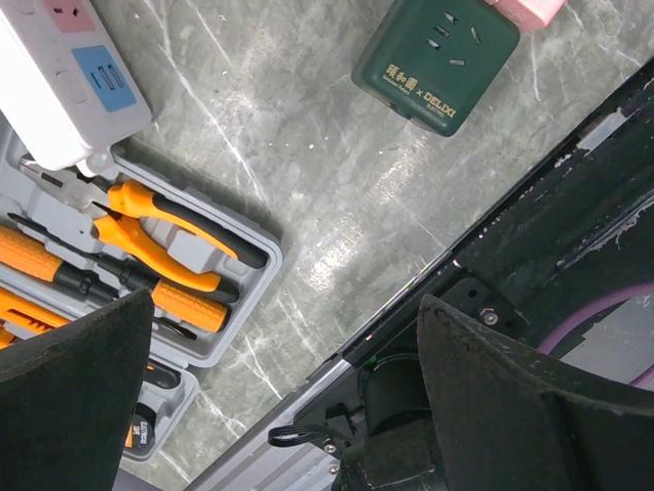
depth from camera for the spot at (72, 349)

~91 mm

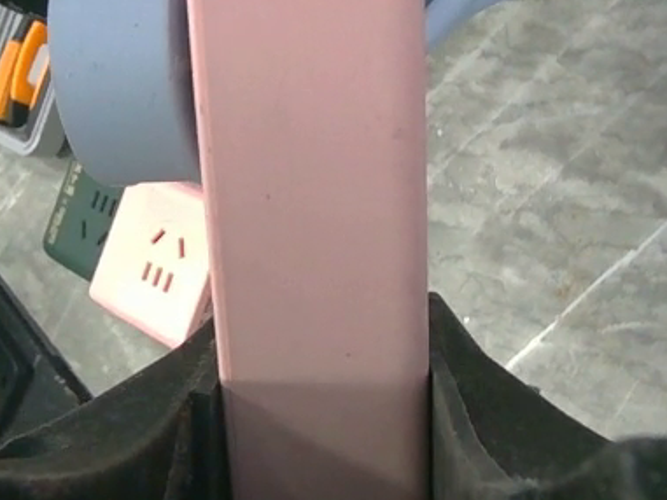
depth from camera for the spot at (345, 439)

~99 mm

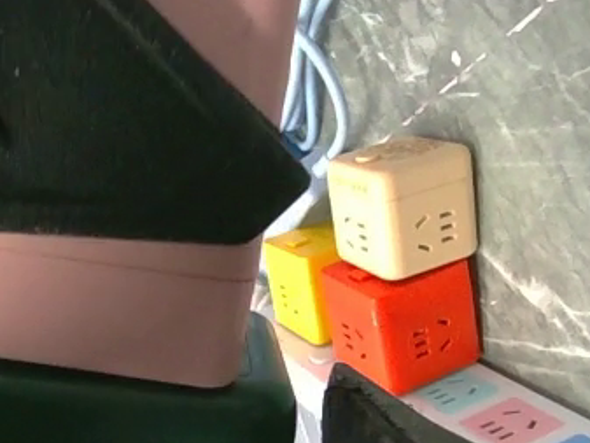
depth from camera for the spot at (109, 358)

~101 mm

